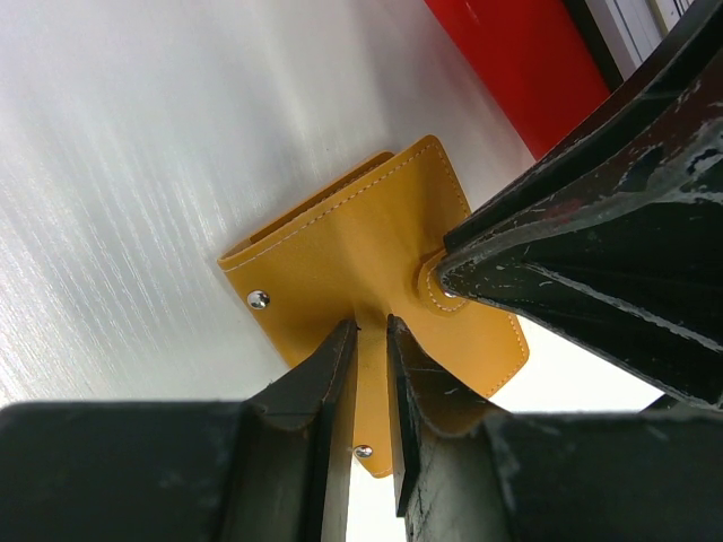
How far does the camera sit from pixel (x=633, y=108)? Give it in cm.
approximately 9.0 centimeters
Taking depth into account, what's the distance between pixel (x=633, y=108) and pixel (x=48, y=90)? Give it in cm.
approximately 13.9 centimeters
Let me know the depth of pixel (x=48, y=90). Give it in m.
approximately 0.112 meters
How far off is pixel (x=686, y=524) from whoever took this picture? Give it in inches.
approximately 1.1 inches
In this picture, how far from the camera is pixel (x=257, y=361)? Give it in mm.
approximately 151 millimeters
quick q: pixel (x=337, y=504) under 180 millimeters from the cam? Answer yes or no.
yes
